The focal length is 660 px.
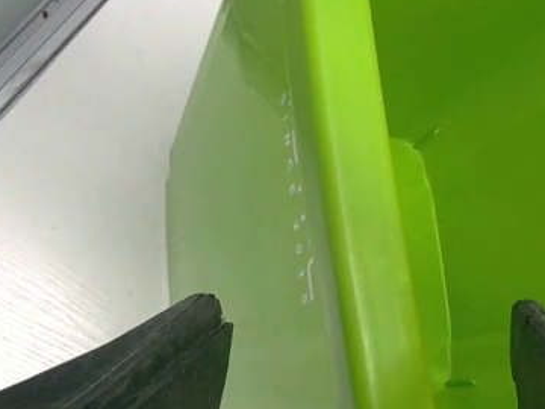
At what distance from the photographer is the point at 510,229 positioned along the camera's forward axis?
41.9cm

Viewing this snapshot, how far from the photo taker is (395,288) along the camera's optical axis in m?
0.14

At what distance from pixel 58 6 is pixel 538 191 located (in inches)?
15.90

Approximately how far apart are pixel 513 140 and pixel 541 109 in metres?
0.03

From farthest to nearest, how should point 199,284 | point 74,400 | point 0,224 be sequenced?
point 0,224 > point 199,284 > point 74,400

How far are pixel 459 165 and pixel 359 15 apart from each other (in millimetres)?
332

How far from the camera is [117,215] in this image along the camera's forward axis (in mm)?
519

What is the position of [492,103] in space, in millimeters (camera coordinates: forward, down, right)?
(432, -69, 151)

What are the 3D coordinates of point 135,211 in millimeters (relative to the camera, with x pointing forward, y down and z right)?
(524, 6, -101)

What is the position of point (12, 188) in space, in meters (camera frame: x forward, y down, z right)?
(0.504, -0.010, -0.181)

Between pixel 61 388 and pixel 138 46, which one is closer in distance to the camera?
pixel 61 388

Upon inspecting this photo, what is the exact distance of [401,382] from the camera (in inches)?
5.33

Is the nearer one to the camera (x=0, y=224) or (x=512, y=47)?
(x=512, y=47)

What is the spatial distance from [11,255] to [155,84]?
0.17 m

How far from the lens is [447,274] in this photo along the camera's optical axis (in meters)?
0.48

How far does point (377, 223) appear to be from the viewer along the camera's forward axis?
0.470 ft

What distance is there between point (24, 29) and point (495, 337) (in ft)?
1.40

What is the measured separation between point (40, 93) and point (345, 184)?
0.44 m

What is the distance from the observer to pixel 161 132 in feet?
1.80

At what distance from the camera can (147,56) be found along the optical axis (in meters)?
0.57

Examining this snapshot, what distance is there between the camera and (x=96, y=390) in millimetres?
94

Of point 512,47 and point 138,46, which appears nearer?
point 512,47

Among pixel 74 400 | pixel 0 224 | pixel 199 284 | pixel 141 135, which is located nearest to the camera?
pixel 74 400
